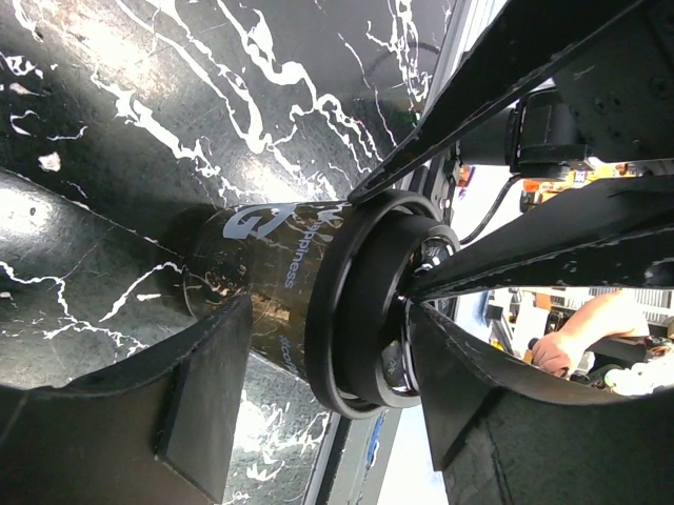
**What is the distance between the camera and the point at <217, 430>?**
It's about 104 millimeters away.

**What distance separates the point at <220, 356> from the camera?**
Depth: 105 millimeters.

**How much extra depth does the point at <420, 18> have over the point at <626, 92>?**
The point at <420, 18> is farther by 262 millimeters.

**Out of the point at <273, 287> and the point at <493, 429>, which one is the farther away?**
I think the point at <273, 287>.

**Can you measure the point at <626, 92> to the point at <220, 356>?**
About 128 millimeters.

